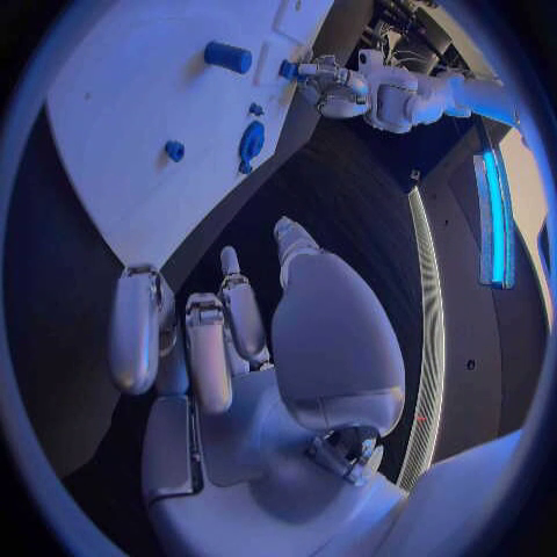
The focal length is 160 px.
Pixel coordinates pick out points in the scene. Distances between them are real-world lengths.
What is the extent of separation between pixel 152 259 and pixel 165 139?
12.2cm

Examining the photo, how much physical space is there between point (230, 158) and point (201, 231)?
0.402 ft

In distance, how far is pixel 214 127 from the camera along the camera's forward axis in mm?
139

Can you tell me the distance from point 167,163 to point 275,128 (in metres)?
0.272

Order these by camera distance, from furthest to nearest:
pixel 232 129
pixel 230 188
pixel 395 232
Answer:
pixel 395 232, pixel 230 188, pixel 232 129

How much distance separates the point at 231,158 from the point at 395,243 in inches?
67.34

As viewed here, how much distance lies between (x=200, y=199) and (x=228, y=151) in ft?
0.230

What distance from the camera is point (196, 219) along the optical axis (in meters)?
0.231

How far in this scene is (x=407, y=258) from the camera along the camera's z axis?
4.460 ft

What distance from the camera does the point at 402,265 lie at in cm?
129.4

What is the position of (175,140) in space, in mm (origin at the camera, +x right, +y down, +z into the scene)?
(-86, -95, 100)

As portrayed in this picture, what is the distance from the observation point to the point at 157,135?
83 millimetres

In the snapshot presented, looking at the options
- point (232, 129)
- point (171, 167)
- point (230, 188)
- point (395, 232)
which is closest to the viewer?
point (171, 167)

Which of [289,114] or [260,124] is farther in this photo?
[289,114]

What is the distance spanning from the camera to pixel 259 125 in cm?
21.1

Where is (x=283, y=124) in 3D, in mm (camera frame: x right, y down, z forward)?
(21, -297, 311)

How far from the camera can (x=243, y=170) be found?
25.8 cm

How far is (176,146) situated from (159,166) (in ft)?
0.077

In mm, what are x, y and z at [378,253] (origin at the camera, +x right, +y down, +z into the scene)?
(906, -170, 1187)

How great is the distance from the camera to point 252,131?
0.667ft

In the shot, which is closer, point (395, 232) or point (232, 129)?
point (232, 129)

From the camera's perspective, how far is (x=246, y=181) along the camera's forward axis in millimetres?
338
